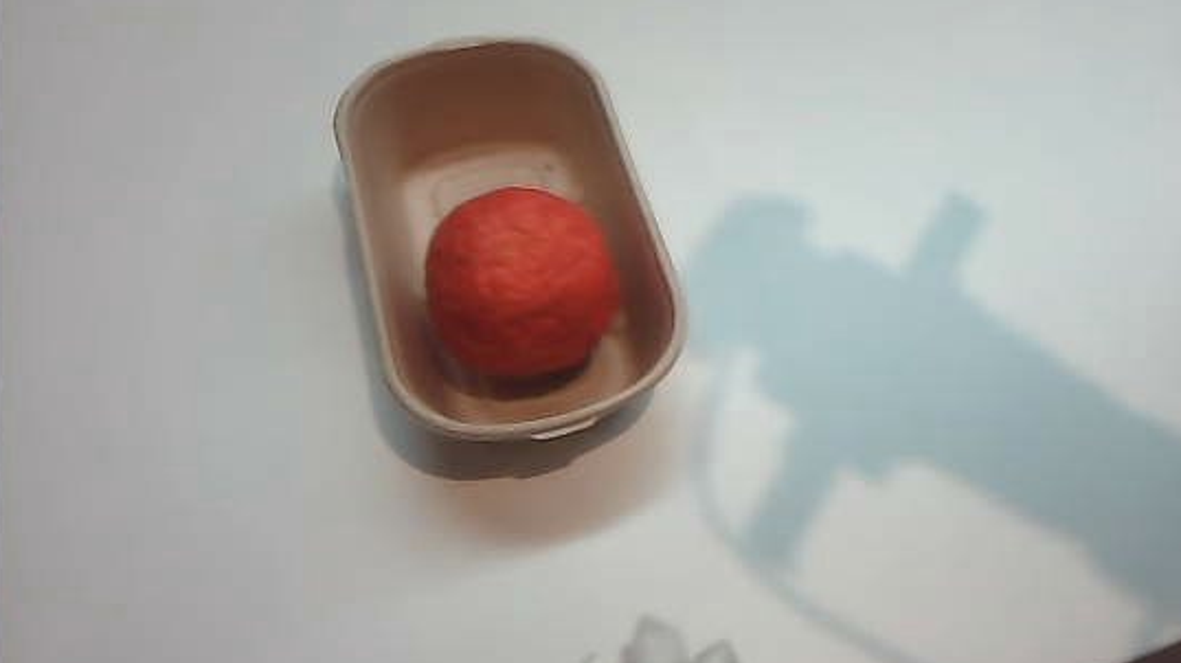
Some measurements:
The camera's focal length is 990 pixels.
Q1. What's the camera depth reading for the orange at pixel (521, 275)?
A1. 0.364 m.

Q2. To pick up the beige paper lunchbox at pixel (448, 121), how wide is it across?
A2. 0.113 m.

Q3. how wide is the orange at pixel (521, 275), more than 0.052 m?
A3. Yes.

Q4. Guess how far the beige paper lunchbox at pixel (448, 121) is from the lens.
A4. 0.458 m.

